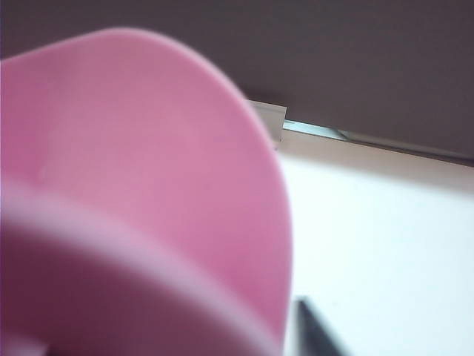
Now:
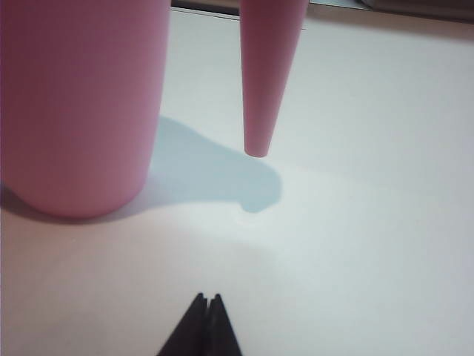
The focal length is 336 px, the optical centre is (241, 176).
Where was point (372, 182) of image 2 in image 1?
out of view
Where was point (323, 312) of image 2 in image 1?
out of view
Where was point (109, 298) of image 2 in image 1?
out of view
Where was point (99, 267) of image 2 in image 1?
out of view
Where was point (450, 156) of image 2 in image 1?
out of view
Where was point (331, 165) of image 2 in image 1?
out of view
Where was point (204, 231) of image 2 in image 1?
out of view
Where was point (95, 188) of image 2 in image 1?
out of view
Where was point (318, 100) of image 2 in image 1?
[292, 305]
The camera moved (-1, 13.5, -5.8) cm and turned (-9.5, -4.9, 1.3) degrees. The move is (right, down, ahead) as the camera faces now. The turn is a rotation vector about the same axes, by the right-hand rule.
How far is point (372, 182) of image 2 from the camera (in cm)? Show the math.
Match in image 1: out of view, so can't triangulate
Depth by eye ≈ 25.0 cm
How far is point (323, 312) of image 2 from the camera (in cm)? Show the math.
Match in image 1: out of view, so can't triangulate
Depth by eye ≈ 17.1 cm
